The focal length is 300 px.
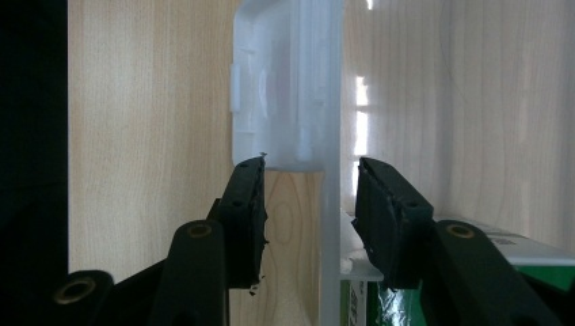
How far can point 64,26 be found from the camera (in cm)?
19.9

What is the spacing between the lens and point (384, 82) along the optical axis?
17.5cm

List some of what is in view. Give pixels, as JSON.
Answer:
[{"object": "green box", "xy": [559, 276]}, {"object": "latch", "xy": [235, 88]}]

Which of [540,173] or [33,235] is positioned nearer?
[540,173]

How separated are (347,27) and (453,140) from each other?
92 millimetres

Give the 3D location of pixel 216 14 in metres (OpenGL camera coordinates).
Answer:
(-0.042, 0.089, -0.176)

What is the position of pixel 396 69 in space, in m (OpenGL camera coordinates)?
(0.065, 0.055, -0.175)

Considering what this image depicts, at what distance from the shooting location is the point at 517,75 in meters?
0.175

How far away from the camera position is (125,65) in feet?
0.580

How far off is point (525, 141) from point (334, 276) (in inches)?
6.81

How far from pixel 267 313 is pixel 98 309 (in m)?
0.145

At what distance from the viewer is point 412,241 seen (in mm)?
72

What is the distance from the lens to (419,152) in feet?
0.575

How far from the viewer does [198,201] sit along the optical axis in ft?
0.581

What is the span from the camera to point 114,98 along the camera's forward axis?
177 mm

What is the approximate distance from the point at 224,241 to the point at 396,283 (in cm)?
4.5

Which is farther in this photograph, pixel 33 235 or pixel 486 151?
pixel 33 235
